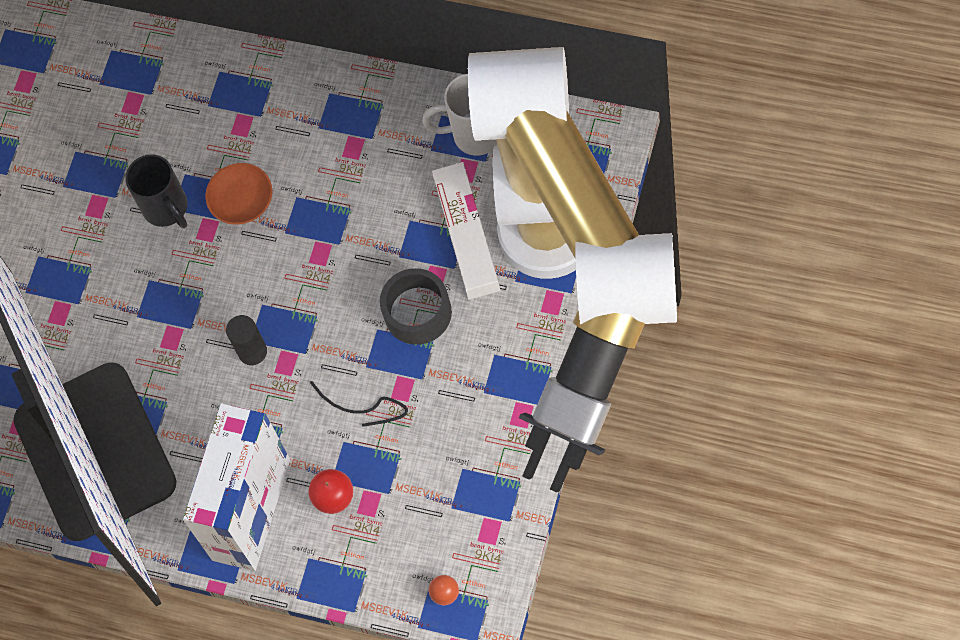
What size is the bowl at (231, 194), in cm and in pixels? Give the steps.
Actual size ≈ 9.3 cm
Endpoints: (206, 194), (271, 194)
Size in pixels = 271 - 206 = 65 px
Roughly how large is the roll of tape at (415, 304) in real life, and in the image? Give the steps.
Actual size ≈ 10.4 cm
Endpoints: (405, 270), (426, 342)
Size in pixels = √((426 - 405)² + (342 - 270)²) = 75 px
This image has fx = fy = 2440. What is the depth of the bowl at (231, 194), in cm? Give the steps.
Distance from the camera = focal length × actual size / size in pixels = 2440 × 9.3 / 65 = 349.1 cm
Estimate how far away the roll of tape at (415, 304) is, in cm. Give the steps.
Distance from the camera = focal length × actual size / size in pixels = 2440 × 10.4 / 75 = 338.3 cm
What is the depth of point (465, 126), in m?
3.373
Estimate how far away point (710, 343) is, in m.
4.092
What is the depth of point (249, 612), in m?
3.998
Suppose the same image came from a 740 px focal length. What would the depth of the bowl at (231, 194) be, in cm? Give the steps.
Distance from the camera = focal length × actual size / size in pixels = 740 × 9.3 / 65 = 105.9 cm
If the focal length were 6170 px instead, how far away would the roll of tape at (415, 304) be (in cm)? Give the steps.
Distance from the camera = focal length × actual size / size in pixels = 6170 × 10.4 / 75 = 855.6 cm
